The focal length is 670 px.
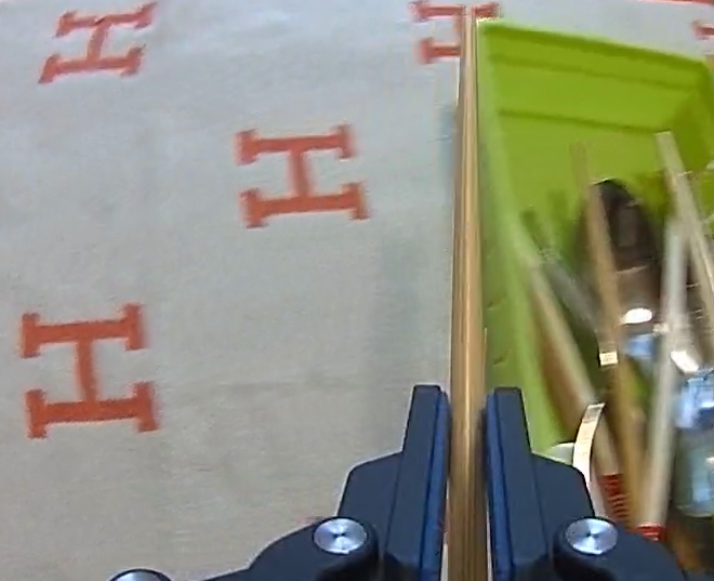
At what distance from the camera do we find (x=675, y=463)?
20.1 centimetres

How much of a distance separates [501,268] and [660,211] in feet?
0.362

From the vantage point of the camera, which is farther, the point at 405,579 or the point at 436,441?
the point at 436,441

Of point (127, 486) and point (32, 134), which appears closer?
point (127, 486)

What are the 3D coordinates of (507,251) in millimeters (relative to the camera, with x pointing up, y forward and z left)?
(12, 200, -46)

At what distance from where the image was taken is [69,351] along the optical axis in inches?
8.46

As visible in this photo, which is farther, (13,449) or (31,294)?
(31,294)

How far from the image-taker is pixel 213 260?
0.777 ft

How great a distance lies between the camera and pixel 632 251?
9.08 inches

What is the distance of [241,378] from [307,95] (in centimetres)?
12.5

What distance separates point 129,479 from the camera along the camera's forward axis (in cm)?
20.0

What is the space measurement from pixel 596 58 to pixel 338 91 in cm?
11.2

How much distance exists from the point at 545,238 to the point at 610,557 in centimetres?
19.4

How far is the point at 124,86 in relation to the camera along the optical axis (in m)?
0.264

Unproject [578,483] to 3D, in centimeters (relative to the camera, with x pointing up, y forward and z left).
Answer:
(-3.0, 9.5, -3.3)

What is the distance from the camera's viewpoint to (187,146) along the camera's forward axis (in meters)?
0.255

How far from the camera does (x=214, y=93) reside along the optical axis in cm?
26.8

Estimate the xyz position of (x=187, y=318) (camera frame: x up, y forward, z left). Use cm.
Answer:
(-1.0, 22.6, 5.9)

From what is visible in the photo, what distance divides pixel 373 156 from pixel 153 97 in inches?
3.83

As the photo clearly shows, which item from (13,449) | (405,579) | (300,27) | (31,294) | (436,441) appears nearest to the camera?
(405,579)

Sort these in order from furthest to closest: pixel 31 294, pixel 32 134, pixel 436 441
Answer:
pixel 32 134, pixel 31 294, pixel 436 441

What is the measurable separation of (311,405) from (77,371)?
0.266 feet

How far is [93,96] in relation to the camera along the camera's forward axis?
259 millimetres
